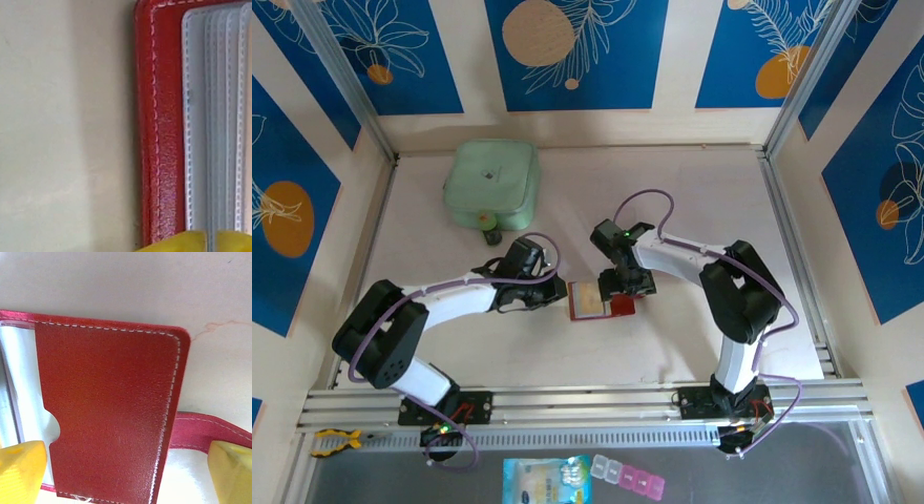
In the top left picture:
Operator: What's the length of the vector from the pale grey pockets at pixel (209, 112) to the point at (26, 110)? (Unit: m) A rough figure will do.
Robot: 0.04
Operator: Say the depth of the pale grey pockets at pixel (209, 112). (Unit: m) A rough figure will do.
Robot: 0.12
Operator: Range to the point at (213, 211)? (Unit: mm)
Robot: 129
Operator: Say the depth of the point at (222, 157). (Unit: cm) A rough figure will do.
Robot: 12
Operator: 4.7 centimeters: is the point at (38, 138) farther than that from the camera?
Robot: yes
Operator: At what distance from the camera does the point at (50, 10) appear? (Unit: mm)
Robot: 102
